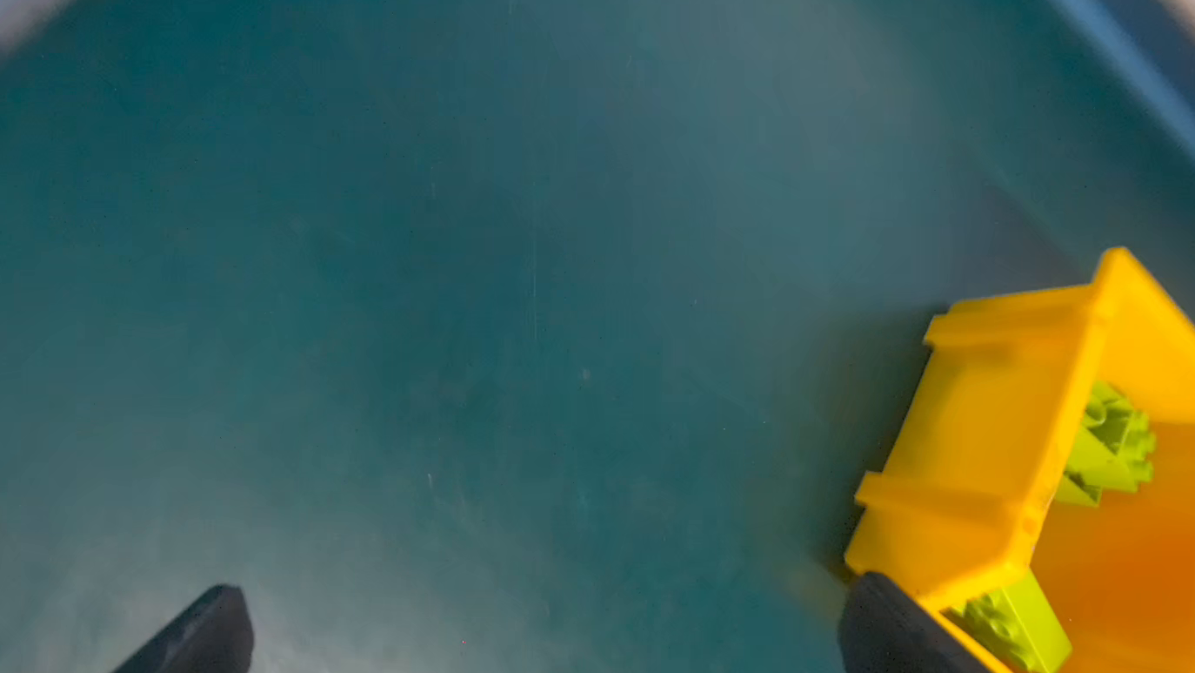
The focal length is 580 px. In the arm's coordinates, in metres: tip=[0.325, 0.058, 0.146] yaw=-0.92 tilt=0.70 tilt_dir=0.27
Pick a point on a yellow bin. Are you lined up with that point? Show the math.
Yellow bin: pixel (1144, 566)
Spot straight below the gripper: (426, 467)
Error right in the picture ≈ 0.296 m
Error up in the picture ≈ -0.045 m
Picture right, in the arm's axes = (cos(yaw), sin(yaw)) = (cos(-0.92), sin(-0.92)) = (0.606, -0.796)
Picture up, in the arm's axes = (-sin(yaw), cos(yaw)) = (0.796, 0.606)
Move = error right × picture right + error up × picture up = 0.296 × (0.606, -0.796) + (-0.045) × (0.796, 0.606) = (0.144, -0.263) m
Goal = tip + move = (0.325, 0.058) + (0.144, -0.263) = (0.469, -0.205) m
Length of the move = √(0.144² + (-0.263)²) = 0.300 m
Lined up (within 0.02 m)? 0.300 ≥ 0.02, so no
